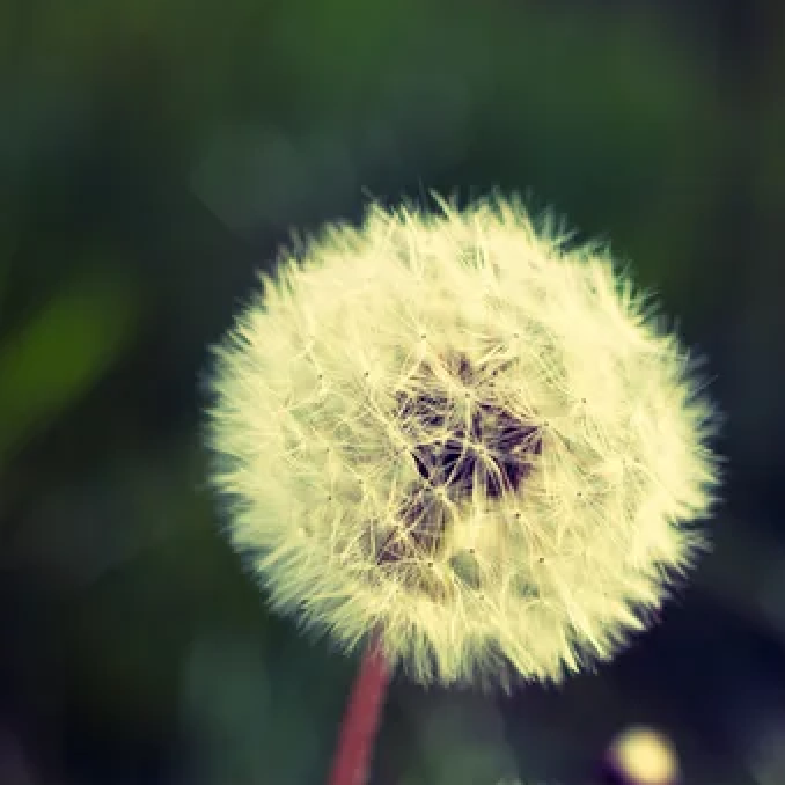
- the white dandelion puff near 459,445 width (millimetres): 44
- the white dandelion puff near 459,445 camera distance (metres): 0.20
